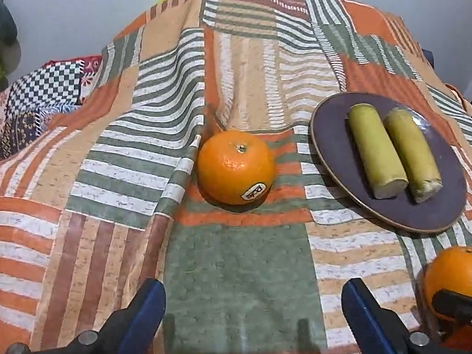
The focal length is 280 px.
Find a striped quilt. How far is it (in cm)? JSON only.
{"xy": [100, 208], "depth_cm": 19.1}
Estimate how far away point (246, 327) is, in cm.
16.3
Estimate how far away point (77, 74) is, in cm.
52.2
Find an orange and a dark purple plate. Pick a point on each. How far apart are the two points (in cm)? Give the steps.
Orange: at (235, 165), depth ≈ 20.2 cm
Dark purple plate: at (333, 141), depth ≈ 26.1 cm
Gap in the image plane ≈ 9.8 cm
Depth gap = 26.1 - 20.2 = 5.9 cm
Straight-line distance = √(gap in the image plane² + depth gap²) = √(9.8² + 5.9²) = 11.4 cm
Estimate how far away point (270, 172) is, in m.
0.21
